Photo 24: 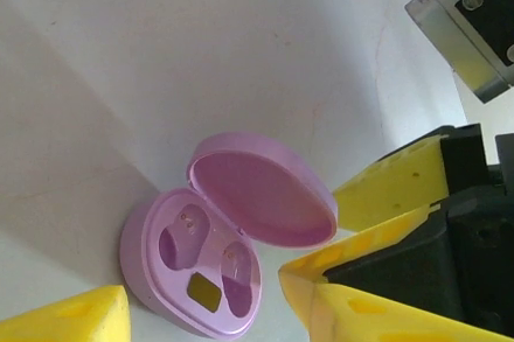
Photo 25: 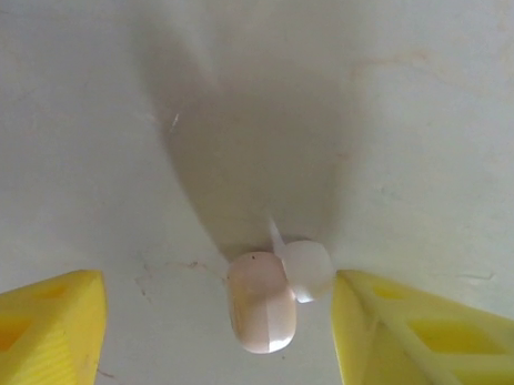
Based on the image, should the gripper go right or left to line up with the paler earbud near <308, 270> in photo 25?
right

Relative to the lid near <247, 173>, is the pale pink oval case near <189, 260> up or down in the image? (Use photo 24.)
down

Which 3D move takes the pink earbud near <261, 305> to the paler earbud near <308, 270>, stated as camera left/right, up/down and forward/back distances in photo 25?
1.1 cm right, 0.6 cm up, 0.6 cm forward

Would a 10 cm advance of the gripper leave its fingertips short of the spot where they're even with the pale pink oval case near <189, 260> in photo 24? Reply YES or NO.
NO

